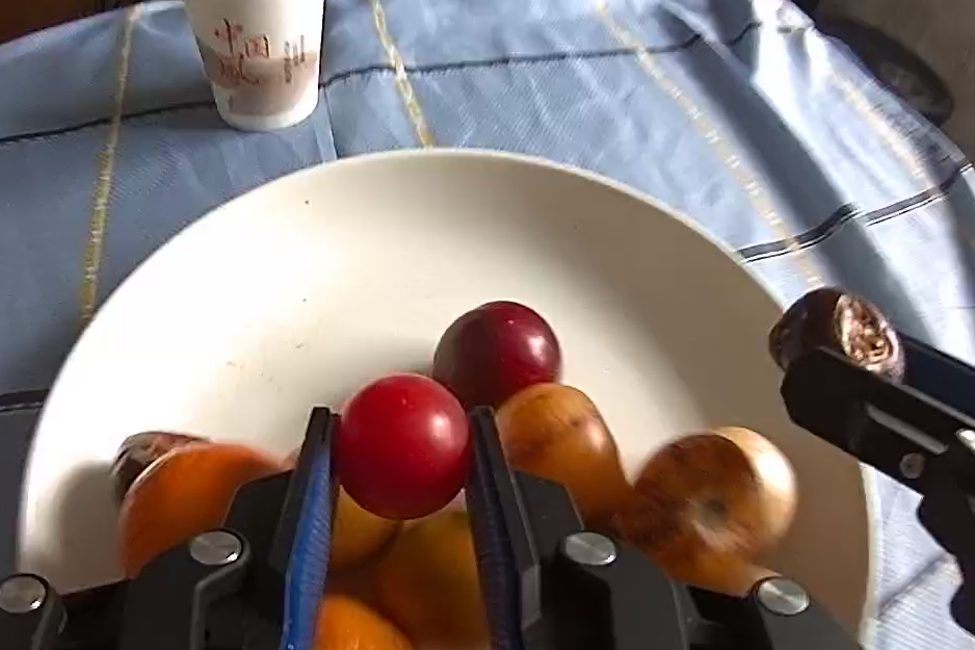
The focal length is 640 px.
1. If each were laid down on its own shelf, which would need the longer shelf, the red fruit at (403, 444) or the paper cup?
The paper cup.
2. Shooting from very close at one fixed distance, which of the paper cup or the red fruit at (403, 444) would need more photos stitched together to cover all of it?
The paper cup.
3. If the camera were level and pointing due north, would the paper cup be toward the west or east?
West.
4. If the paper cup were knocked straight sideways toward the farther of the photo's left and right edges, which edge would it head for, left or right?
Right.
